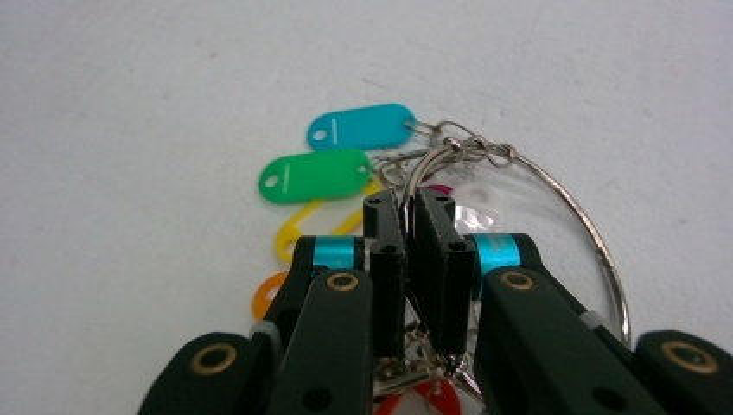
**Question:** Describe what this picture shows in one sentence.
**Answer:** A black gripper with two jaws is closed around a large metal ring that has colourful plastic key tags attached to it.

**Question:** Depth reading at the blue tag located at column 362, row 127 (cm)?
**Answer:** 16.6

**Question:** Given the spot at pixel column 453, row 120 and the spot at pixel column 519, row 282, return the one farther from the camera.
**Answer:** spot at pixel column 453, row 120

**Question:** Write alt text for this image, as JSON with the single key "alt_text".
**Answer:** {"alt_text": "Black robotic gripper holding a metal ring with blue, green, yellow, orange and red plastic tags"}

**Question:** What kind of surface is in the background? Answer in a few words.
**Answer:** A plain, light grey surface

**Question:** From where this photo was taken, how far away is the green tag located at column 315, row 175 (cm)?
**Answer:** 15.3

